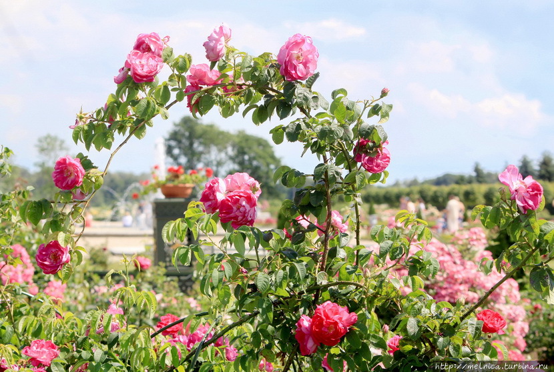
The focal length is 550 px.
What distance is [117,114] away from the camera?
1.73 m

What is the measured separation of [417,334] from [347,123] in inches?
24.3

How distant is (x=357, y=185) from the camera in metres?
1.59

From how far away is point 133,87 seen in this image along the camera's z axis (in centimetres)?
163

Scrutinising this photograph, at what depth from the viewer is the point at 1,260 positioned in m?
2.51

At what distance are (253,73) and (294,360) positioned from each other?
90 cm

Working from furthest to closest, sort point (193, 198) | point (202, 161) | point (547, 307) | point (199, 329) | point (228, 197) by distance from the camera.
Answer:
point (202, 161)
point (193, 198)
point (547, 307)
point (199, 329)
point (228, 197)

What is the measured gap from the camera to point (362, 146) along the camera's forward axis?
1627mm

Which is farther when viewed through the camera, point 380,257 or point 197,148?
point 197,148

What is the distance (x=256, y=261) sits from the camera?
1517mm

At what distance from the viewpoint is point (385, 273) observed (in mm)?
1523

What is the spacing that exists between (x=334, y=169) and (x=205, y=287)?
497 millimetres

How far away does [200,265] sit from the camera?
4.73 ft

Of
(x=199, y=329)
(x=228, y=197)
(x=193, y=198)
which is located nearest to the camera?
(x=228, y=197)

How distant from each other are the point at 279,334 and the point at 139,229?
21420mm

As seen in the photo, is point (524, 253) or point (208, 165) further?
point (208, 165)

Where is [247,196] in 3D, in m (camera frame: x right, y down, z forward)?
(-0.08, 0.03, 1.48)

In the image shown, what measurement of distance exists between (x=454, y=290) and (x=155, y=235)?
4.31 m

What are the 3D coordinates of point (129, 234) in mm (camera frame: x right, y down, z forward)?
(-5236, 1722, 19438)

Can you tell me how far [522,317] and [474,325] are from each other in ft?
11.0

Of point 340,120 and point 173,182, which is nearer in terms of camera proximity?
point 340,120

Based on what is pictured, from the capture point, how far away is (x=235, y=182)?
5.04 ft

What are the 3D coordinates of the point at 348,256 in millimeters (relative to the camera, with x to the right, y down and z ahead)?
(219, 214, 1664)
